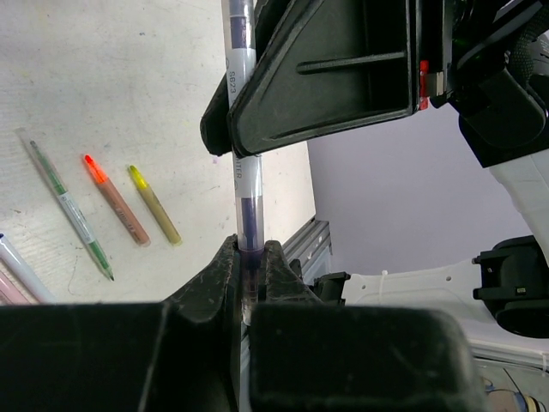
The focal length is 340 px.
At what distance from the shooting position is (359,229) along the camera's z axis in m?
0.81

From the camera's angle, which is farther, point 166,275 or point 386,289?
point 386,289

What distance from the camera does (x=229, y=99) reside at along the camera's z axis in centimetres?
10.7

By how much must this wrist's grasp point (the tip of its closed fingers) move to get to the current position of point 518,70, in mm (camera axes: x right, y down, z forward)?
(151, -97, 44)

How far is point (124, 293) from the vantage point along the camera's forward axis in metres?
0.33

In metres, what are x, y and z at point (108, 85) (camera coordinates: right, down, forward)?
(-0.151, -0.117, 0.315)

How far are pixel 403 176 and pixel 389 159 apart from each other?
47mm

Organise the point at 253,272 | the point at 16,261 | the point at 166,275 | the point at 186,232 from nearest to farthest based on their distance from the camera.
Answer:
the point at 253,272
the point at 16,261
the point at 166,275
the point at 186,232

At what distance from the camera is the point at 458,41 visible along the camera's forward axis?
0.19 m

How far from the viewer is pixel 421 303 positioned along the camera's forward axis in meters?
0.41

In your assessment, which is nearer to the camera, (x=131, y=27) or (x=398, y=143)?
(x=131, y=27)

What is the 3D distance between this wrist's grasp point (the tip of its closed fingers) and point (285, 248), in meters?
0.51

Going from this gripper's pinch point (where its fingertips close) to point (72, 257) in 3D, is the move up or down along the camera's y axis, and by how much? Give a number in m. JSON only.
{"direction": "down", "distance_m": 0.025}

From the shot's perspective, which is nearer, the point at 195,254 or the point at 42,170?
the point at 42,170

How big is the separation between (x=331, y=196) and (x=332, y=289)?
0.33 m

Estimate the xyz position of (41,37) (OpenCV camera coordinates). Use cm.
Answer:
(-17.9, -13.6, 26.3)

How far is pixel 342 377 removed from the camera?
0.03 m

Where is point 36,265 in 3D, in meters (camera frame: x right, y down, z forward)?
(-0.181, 0.044, 0.260)

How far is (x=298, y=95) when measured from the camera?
0.374 feet

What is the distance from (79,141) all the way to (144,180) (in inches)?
2.81

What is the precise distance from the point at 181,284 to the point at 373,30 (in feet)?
1.14

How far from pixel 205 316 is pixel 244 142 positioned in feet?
0.18

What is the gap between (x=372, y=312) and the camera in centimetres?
3.4

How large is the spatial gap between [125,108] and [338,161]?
20.92 inches

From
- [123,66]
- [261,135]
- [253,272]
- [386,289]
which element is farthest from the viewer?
[386,289]

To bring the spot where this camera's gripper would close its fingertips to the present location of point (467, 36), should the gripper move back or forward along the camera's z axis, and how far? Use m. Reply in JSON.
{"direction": "forward", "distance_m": 0.045}

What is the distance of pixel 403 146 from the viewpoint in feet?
2.29
